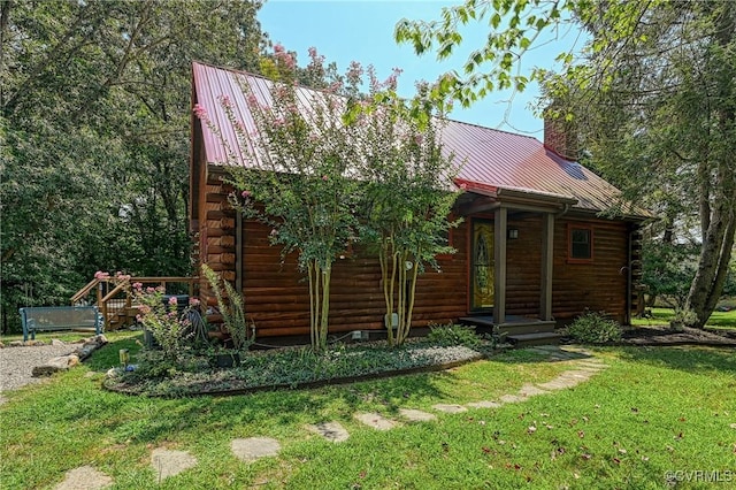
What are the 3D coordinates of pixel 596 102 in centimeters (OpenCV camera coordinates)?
(488, -304, 825)

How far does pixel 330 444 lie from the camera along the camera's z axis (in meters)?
2.99

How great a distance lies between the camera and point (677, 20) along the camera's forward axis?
24.9 feet

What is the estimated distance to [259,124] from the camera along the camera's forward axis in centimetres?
579

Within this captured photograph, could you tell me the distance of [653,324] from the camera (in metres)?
10.7

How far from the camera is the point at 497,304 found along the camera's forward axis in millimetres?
7117

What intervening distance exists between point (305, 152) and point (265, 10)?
15.9 meters

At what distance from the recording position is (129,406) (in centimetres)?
377

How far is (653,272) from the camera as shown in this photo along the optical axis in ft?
51.2

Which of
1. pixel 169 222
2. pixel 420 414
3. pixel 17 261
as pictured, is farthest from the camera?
pixel 169 222

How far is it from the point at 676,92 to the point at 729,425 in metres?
6.41

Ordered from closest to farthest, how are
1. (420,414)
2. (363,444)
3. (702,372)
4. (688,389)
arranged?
(363,444), (420,414), (688,389), (702,372)

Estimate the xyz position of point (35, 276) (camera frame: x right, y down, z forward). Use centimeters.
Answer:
(-1078, 102, 1249)

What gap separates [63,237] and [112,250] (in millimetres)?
4257

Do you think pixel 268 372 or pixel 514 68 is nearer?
pixel 514 68

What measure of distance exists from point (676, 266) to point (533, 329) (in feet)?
40.1

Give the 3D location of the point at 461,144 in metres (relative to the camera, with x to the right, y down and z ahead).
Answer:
(2.47, -2.65, 10.18)

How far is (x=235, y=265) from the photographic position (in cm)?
597

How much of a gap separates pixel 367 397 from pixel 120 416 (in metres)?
2.35

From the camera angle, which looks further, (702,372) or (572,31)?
(702,372)

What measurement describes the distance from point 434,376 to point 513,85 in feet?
11.6

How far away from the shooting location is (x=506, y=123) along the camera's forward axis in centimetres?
420

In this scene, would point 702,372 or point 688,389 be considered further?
point 702,372
